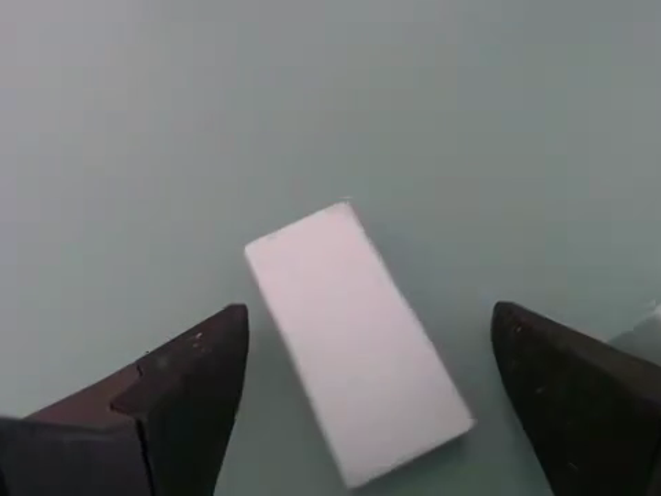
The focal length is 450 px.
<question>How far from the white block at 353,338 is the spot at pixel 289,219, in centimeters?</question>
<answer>4.5</answer>
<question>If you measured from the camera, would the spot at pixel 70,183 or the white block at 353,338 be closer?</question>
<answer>white block at 353,338</answer>
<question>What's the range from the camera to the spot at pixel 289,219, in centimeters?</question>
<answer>12.6</answer>
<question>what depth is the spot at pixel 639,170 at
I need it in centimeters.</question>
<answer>12.2</answer>
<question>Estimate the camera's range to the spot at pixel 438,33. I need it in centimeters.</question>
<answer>15.4</answer>
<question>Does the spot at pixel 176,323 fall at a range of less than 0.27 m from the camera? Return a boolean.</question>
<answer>true</answer>
